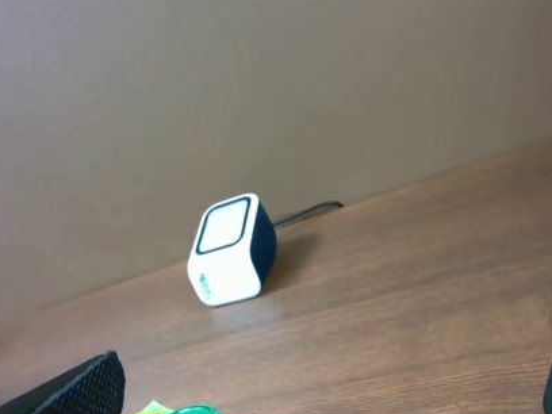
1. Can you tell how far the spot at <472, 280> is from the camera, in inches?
Roughly 14.5in from the viewpoint.
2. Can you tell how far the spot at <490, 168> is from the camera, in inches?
Roughly 21.0in from the viewpoint.
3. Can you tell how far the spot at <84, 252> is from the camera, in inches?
Roughly 30.6in from the viewpoint.
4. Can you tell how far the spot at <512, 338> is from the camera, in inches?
Roughly 11.7in from the viewpoint.
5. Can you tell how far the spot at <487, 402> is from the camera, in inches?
Roughly 10.4in from the viewpoint.
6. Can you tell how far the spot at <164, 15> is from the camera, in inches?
Roughly 22.3in from the viewpoint.
